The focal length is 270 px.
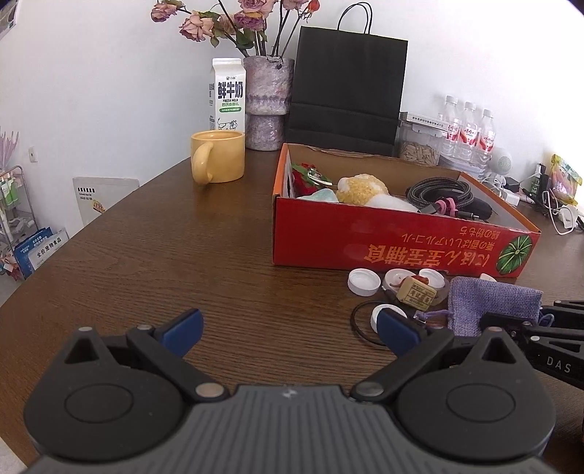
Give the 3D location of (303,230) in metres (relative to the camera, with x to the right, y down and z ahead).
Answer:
(0.012, -0.012, 0.236)

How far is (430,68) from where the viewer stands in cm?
55.1

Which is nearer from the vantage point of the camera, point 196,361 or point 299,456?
point 299,456

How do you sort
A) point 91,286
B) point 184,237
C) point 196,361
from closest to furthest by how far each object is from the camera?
point 196,361
point 91,286
point 184,237

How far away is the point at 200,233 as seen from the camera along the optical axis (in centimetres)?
30.5

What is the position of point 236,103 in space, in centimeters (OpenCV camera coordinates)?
(-12.3, -31.8, 55.2)

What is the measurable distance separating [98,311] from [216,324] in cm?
10.9

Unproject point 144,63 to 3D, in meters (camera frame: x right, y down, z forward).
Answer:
(-0.469, -0.581, 0.640)

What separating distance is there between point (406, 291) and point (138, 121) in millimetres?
934

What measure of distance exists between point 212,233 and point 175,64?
678 millimetres

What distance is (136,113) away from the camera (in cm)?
73.7

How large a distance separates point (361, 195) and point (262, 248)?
0.422ft

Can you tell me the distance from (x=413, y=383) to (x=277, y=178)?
0.756 feet

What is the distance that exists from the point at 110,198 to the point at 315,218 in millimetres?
1041

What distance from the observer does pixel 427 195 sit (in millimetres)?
330

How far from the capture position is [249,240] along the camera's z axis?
29.8cm

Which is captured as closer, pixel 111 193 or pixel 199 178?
pixel 199 178

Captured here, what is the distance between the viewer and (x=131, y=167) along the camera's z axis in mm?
848

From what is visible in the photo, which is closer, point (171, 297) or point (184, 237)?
point (171, 297)

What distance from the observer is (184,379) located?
6.1cm

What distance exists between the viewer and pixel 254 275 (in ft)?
0.82

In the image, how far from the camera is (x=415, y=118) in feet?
1.61

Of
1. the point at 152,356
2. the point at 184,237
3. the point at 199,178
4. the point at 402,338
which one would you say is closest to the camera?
the point at 152,356
